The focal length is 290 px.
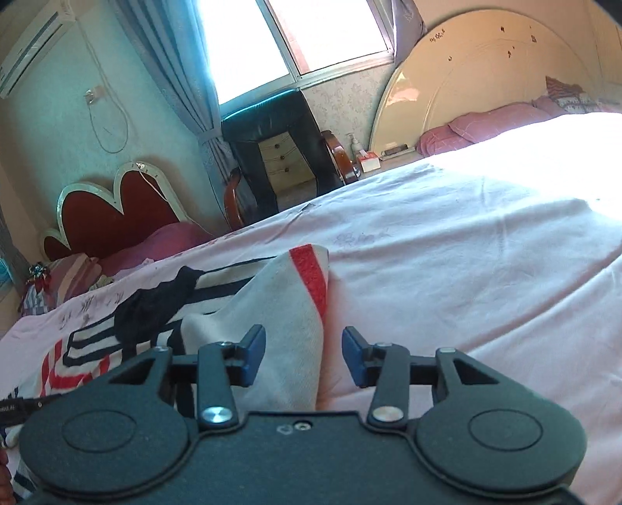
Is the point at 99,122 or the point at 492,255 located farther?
the point at 99,122

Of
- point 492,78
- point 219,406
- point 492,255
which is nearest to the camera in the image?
point 219,406

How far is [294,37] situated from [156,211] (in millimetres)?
1287

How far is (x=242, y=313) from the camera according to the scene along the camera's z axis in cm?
24.3

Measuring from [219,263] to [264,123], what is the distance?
1178mm

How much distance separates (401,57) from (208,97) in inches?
39.34

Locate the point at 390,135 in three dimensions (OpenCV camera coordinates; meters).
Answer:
(0.467, -0.699, 1.410)

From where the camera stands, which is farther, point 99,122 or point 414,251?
point 99,122

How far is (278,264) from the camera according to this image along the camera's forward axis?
25.9 cm

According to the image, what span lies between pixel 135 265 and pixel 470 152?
1.536 m

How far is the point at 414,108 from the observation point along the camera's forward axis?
1.312 m

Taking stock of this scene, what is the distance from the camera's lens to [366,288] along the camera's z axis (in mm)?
233

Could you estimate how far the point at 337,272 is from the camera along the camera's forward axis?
0.262 meters

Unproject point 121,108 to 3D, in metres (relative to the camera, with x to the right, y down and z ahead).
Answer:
(-1.080, -0.923, 1.270)

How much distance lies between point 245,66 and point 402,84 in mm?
838

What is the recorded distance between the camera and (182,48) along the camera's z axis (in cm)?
103.0

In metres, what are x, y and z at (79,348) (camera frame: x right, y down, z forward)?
(-0.341, 0.127, 0.326)

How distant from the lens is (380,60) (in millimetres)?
1220

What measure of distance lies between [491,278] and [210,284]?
281 millimetres

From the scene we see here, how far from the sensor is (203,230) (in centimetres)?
169.4

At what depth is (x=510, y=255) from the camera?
189 mm

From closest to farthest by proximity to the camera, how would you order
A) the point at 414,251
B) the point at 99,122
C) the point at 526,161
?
1. the point at 414,251
2. the point at 526,161
3. the point at 99,122

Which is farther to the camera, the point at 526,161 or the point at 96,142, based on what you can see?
the point at 96,142
